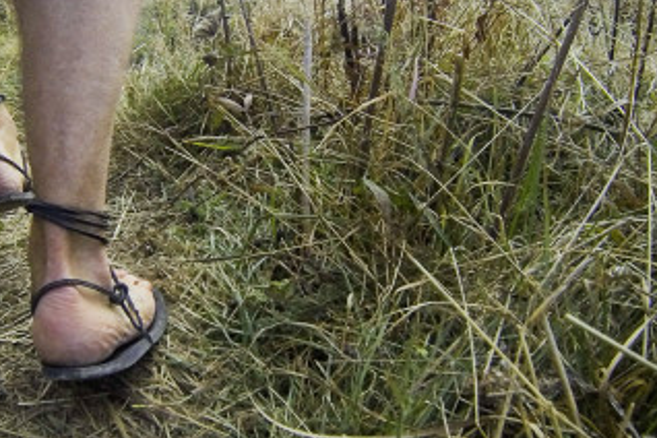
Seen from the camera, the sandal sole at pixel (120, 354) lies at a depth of 0.601 metres.
